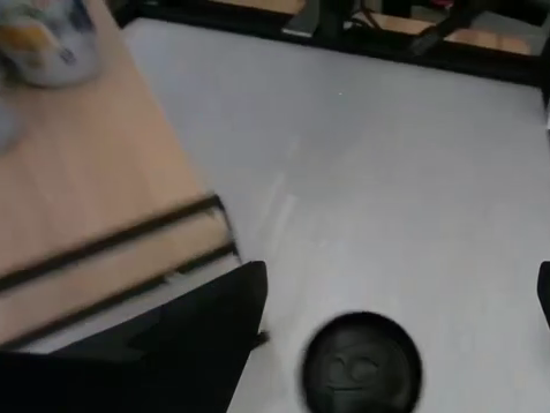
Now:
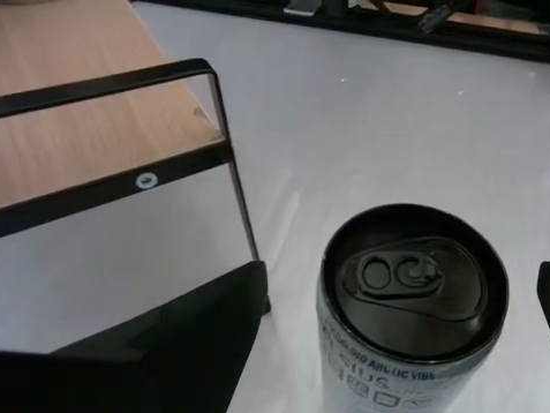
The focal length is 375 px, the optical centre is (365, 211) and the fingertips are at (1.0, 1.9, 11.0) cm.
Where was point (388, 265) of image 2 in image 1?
[344, 365]
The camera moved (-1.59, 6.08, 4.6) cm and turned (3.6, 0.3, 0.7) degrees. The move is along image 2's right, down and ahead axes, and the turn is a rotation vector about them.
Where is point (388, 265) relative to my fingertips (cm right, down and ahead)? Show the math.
Same point in image 1: (344, 365)
Lens distortion: small
Without the rotation = (344, 365) rotated by (-3.6, -0.3, -0.7) degrees = (343, 394)
Shift in y = 394 - 265 = 129 px
Pixels from centre = 394 - 211 = 183 px
Depth = (focal length × move down - pixels from centre × move ahead) / shift = (375 × 6.08 - 183 × 4.6) / 129 = (2280 - 841.8) / 129 = 1438.2 / 129 = 11.1 cm
Right of the camera = (x - centre x) × depth / focal length = (388 - 365) × 11.1 / 375 = 0.7 cm
Down from the camera = (y - centre y) × depth / focal length = (265 - 211) × 11.1 / 375 = 1.6 cm
From the fingertips = (right, down, depth) - fingertips = (0.7, 1.6, 11.1) - (1.0, 1.9, 11.0) = (-0.3, -0.3, 0.1) cm
Between the fingers? yes
